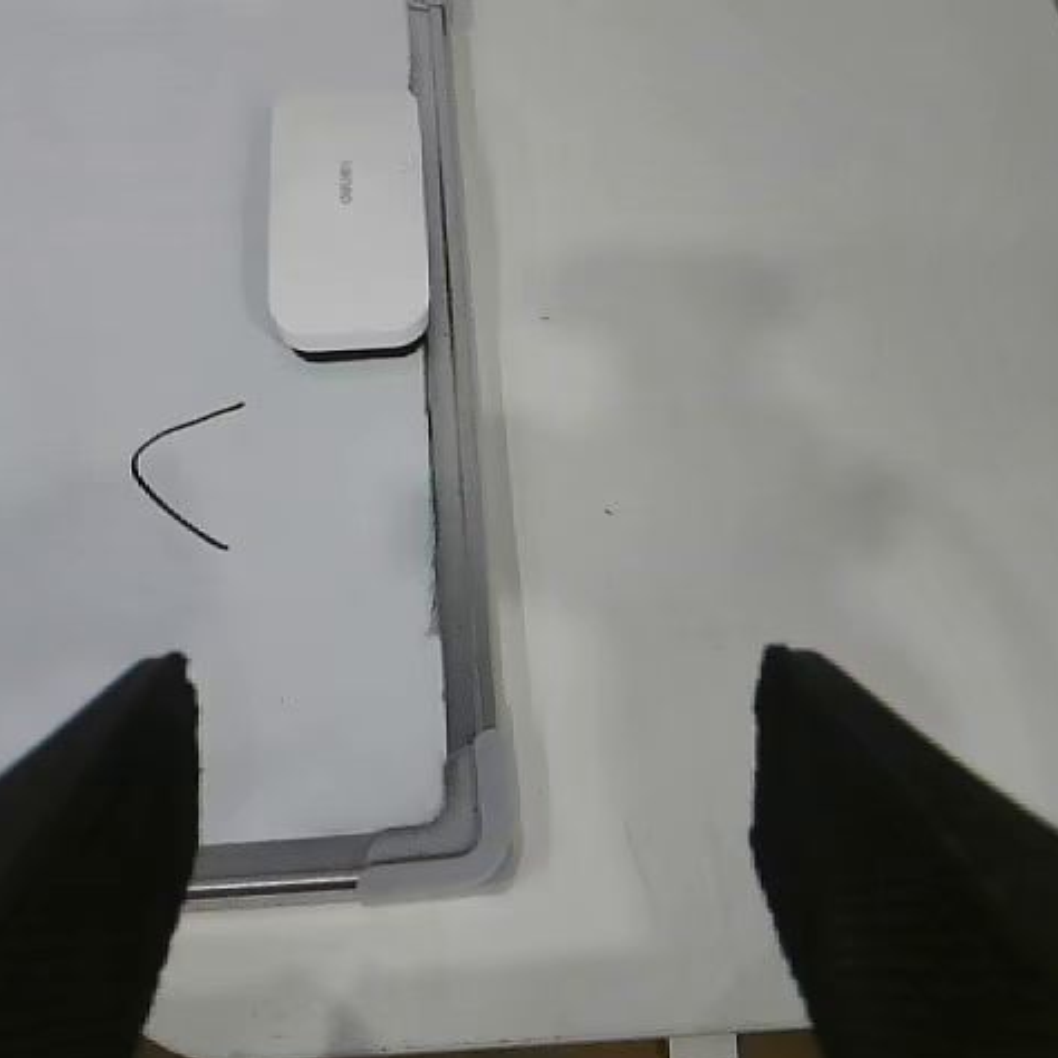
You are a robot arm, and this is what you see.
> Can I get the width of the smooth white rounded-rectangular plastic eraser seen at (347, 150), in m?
around 0.060 m
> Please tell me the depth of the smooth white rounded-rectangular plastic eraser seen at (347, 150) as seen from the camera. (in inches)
around 17.6 in
